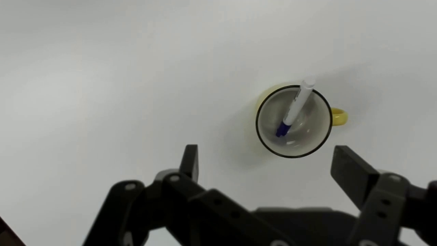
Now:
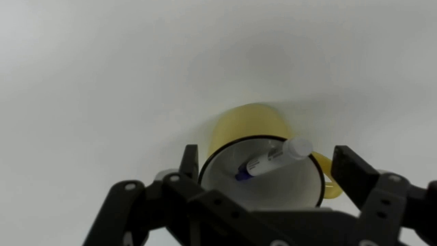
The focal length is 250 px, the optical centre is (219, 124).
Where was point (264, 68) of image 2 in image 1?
[282, 60]
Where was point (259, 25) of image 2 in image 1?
[274, 35]
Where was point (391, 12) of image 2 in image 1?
[351, 12]
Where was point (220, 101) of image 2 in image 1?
[258, 86]
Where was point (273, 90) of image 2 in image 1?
[290, 72]
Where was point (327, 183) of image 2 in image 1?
[334, 115]
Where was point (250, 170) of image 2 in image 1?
[285, 121]
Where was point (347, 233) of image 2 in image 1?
on the gripper
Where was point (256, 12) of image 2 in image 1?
[271, 28]
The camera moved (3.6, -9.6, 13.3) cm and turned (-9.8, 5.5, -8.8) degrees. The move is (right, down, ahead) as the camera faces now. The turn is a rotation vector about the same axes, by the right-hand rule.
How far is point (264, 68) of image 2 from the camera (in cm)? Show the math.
In image 1: (282, 60)
Lens distortion: small
Without the rotation = (282, 60) rotated by (9.8, -5.5, 8.8) degrees = (273, 23)
Shift in y = 23 - 68 = -45 px
Pixels from centre = 23 - 124 = -101 px
Depth = (focal length * move down - pixels from centre * move ahead) / shift = (250 * (-9.6) - (-101) * 13.3) / (-45) = (-2400 - (-1343.3)) / (-45) = -1056.7 / (-45) = 23.5 cm
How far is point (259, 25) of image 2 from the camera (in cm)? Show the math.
In image 1: (274, 35)
Lens distortion: small
Without the rotation = (274, 35) rotated by (9.8, -5.5, 8.8) degrees = (270, -6)
Shift in y = -6 - 25 = -31 px
Pixels from centre = -6 - 124 = -130 px
Depth = (focal length * move down - pixels from centre * move ahead) / shift = (250 * (-9.6) - (-130) * 13.3) / (-31) = (-2400 - (-1729)) / (-31) = -671 / (-31) = 21.6 cm
